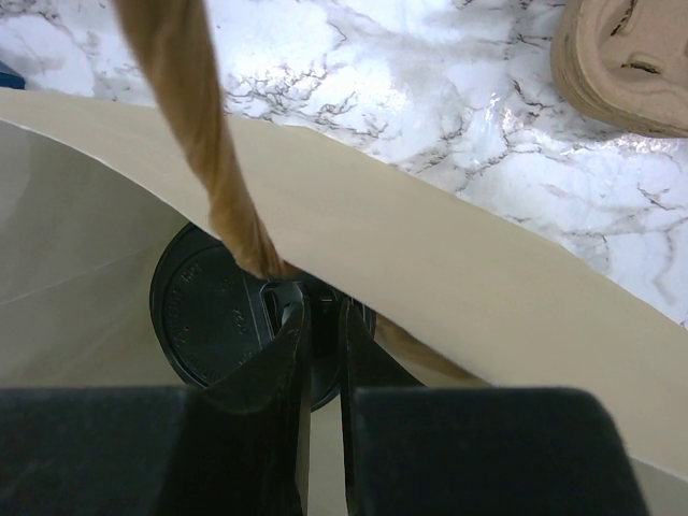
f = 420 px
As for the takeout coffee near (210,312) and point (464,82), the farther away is point (464,82).
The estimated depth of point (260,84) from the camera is 0.307 metres.
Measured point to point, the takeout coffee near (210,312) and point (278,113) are 0.198 metres apart.
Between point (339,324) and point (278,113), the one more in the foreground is point (339,324).
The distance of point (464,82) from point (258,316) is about 0.224 metres.
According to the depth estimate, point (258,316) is 0.156 metres from the camera.
